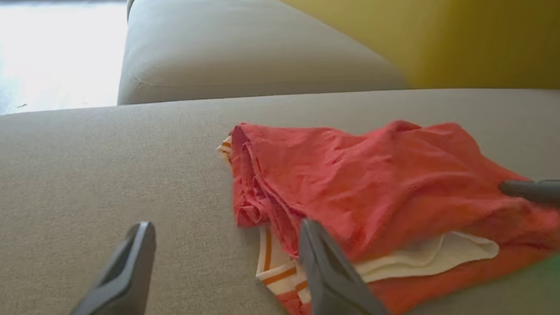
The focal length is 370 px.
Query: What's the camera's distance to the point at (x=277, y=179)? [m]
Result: Maybe 0.255 m.
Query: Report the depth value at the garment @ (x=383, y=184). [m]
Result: The camera is 0.238 m from the garment @ (x=383, y=184).
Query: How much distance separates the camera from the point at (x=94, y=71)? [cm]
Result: 164.1 cm from the camera.
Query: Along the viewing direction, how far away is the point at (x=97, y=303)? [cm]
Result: 6.7 cm or so.
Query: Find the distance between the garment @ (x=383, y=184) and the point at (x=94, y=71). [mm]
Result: Estimated: 1721 mm.
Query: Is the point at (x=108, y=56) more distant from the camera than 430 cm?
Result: no
